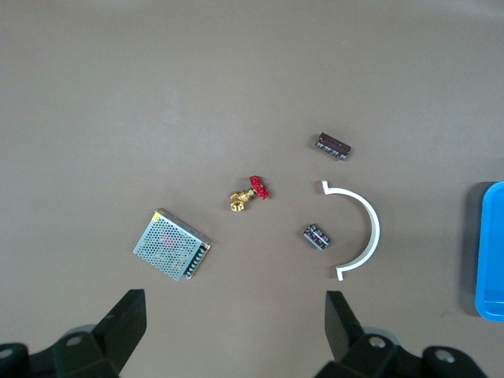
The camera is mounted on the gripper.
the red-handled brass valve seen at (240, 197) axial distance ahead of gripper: 16.8 in
